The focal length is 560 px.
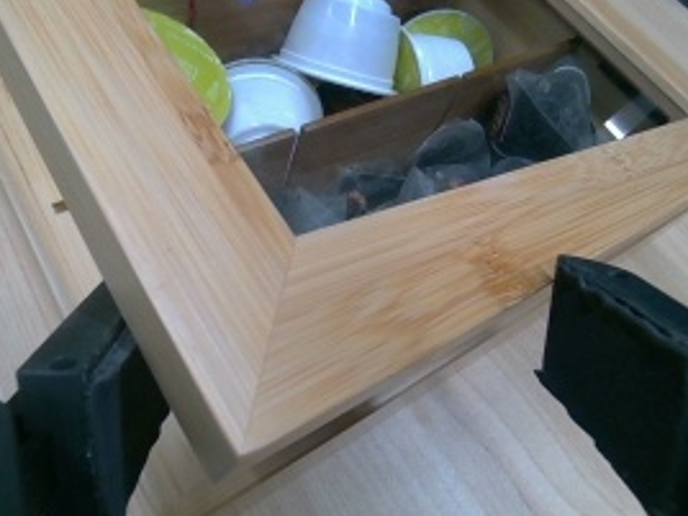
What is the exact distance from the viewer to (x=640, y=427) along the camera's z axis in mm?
76

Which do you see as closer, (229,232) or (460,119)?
(229,232)

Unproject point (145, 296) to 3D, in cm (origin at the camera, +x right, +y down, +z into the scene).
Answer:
(-2.6, 0.5, 7.0)

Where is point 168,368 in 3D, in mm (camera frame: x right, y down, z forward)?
(-23, 14, 70)

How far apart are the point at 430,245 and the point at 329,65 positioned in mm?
128

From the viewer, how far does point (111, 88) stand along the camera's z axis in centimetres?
8.6

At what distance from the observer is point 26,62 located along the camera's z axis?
8.3 cm

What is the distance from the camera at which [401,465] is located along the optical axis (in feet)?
0.650

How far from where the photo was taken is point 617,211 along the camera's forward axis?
131 millimetres

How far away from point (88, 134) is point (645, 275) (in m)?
0.273

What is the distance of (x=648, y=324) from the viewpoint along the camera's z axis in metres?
0.076

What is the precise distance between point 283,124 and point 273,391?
0.130 metres

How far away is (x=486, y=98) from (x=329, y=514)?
0.157 metres

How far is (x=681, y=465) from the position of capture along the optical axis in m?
0.070

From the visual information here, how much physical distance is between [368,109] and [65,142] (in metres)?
0.115

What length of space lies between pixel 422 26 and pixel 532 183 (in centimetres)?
14.3

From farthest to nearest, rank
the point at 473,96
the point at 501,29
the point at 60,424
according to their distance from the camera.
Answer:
the point at 501,29, the point at 473,96, the point at 60,424

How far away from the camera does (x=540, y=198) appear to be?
0.119 meters

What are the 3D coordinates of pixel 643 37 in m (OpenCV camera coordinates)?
(0.119, -0.089, 0.228)

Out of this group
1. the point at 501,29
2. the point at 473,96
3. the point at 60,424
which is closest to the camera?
the point at 60,424

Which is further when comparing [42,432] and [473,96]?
[473,96]

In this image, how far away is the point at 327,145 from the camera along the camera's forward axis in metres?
0.176

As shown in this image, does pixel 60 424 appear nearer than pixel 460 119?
Yes
